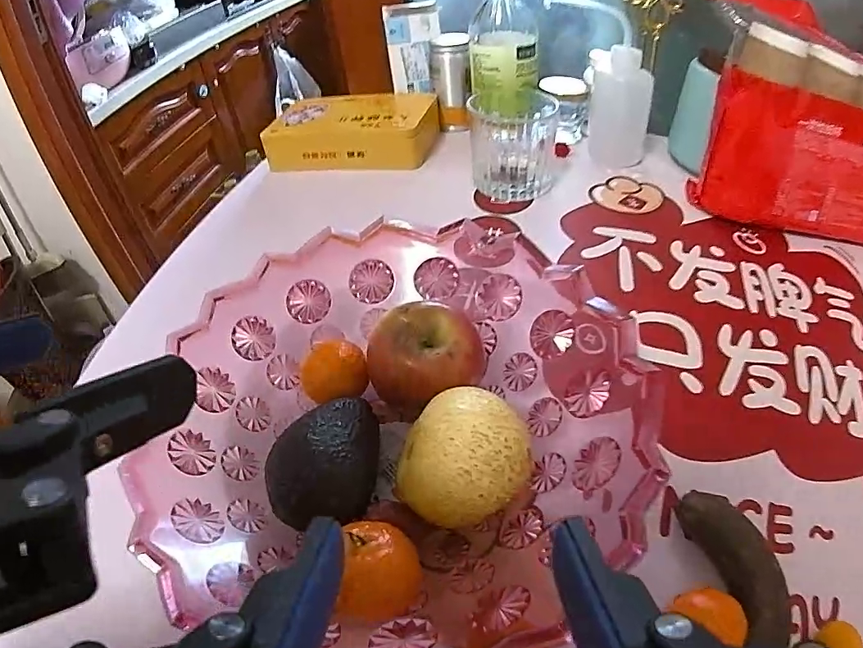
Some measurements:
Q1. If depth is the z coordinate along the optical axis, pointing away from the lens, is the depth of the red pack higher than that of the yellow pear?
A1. yes

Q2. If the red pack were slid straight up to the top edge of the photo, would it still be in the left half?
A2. no

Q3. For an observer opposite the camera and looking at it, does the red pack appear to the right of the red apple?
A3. no

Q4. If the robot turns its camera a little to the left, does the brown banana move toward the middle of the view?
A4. no

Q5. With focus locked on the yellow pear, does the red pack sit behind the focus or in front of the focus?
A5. behind the focus

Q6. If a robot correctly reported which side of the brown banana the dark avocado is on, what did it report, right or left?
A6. left

